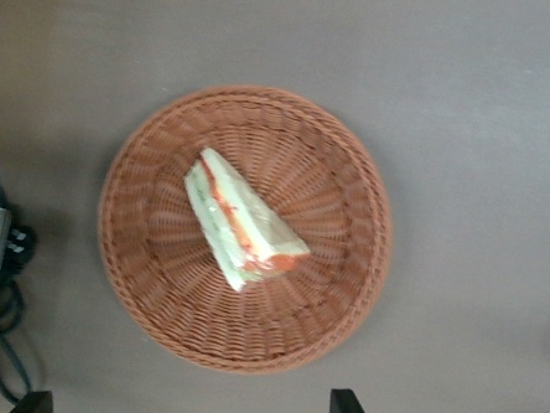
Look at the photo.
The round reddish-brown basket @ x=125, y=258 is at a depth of 50.4 centimeters.
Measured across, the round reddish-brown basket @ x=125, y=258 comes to 28.9 centimeters.
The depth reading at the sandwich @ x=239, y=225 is 42.1 centimeters.
